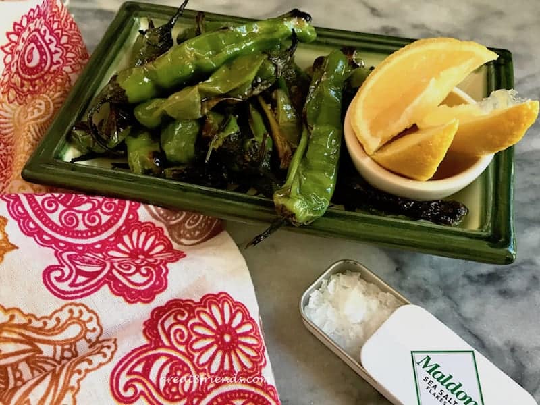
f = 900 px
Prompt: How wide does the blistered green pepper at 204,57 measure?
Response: 2.0 centimetres

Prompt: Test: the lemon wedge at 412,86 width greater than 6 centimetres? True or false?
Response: false

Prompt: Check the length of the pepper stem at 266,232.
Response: 2.3 centimetres

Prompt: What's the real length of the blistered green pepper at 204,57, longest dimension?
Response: 11.7 centimetres

